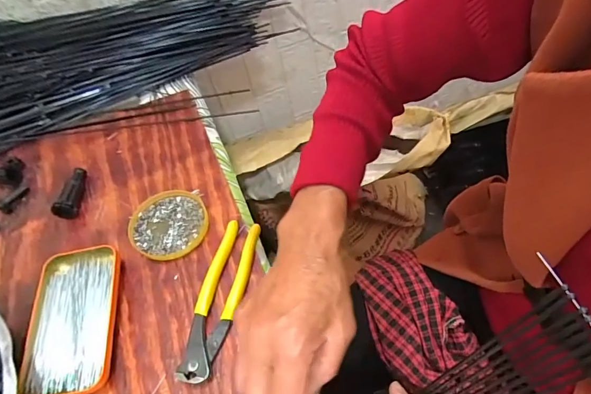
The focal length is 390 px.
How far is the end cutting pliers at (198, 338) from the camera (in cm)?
38.4
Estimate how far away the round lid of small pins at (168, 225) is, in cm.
43.2
